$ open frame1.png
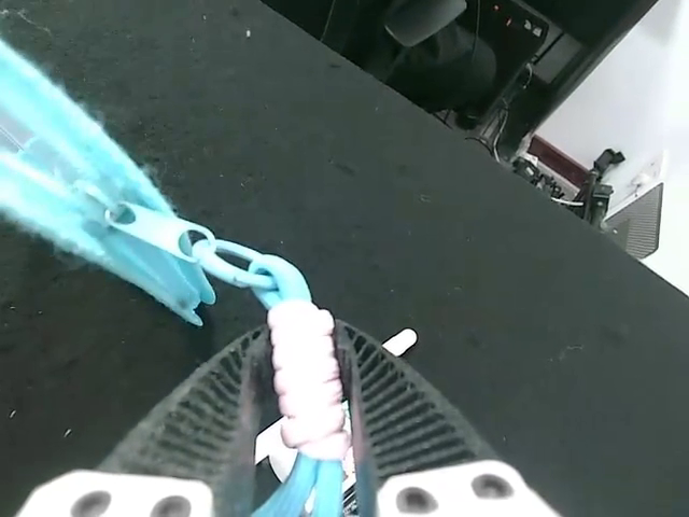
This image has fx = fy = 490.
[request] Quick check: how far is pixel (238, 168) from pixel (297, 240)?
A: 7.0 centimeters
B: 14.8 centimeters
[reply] A
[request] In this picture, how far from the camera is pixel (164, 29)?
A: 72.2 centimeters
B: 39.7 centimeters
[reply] B
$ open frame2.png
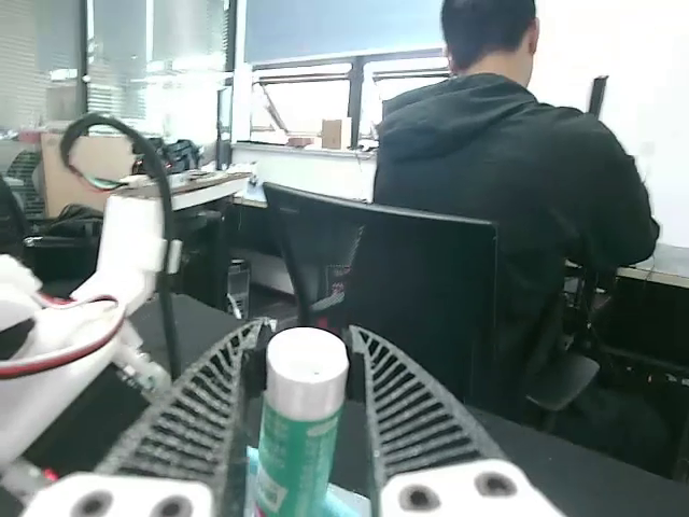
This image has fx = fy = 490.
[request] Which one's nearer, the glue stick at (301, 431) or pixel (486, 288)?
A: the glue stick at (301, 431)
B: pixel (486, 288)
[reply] A
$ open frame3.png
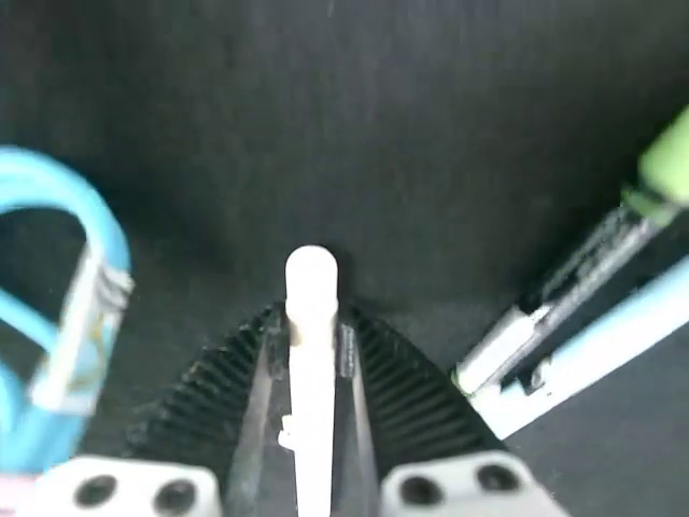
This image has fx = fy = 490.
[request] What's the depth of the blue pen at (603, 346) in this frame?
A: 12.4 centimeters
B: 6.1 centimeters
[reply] A
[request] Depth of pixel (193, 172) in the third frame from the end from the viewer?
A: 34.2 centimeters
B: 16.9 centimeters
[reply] A
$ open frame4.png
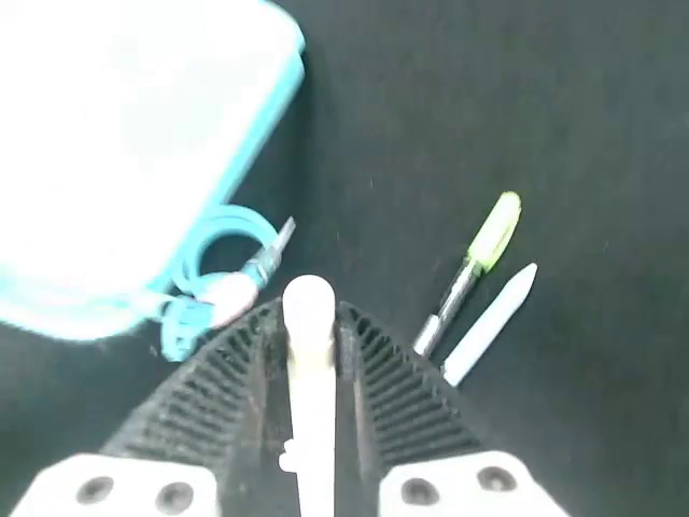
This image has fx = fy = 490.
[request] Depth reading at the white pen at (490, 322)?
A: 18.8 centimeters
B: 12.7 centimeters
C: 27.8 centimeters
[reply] C
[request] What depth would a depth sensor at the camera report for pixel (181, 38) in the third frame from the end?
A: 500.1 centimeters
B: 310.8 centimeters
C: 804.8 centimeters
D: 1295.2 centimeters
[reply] B
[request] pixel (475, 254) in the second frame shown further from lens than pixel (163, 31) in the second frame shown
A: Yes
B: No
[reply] B
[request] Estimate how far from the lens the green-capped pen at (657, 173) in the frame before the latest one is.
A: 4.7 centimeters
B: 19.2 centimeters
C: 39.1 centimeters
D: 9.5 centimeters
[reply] D
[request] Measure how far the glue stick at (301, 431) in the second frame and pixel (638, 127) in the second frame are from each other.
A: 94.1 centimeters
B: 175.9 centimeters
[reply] B
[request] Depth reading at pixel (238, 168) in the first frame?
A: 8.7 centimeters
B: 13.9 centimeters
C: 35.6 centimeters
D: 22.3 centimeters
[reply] C
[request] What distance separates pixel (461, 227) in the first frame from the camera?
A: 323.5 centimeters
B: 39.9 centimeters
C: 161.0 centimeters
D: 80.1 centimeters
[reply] B
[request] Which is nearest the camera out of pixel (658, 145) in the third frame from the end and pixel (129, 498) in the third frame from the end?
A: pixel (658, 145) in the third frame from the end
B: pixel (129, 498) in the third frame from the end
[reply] B
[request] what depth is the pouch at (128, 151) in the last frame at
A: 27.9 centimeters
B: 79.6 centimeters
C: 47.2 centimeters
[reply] A
